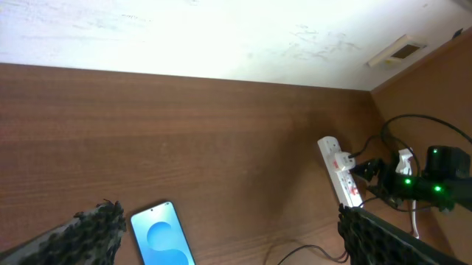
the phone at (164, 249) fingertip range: 36 centimeters
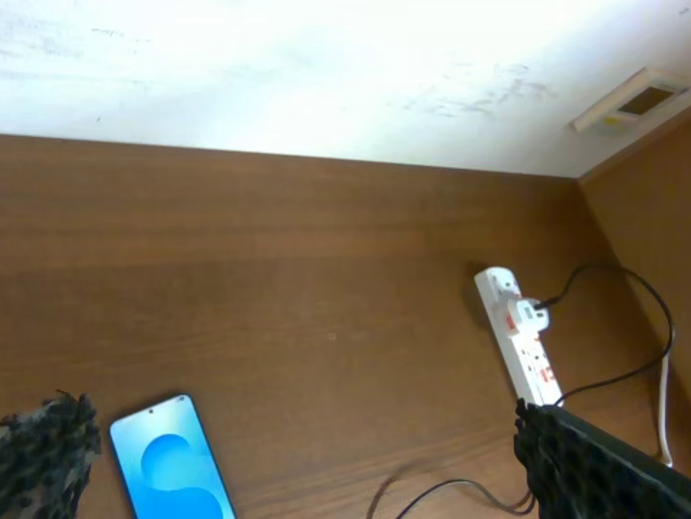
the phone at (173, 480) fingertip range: 36 centimeters
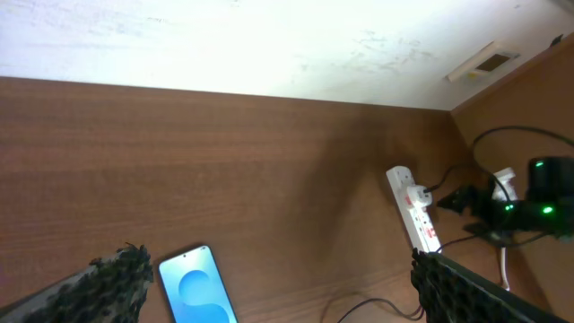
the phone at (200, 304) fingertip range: 36 centimeters
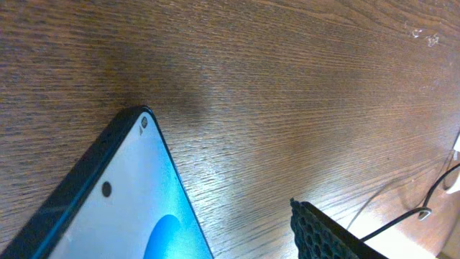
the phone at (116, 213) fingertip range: 5 centimeters
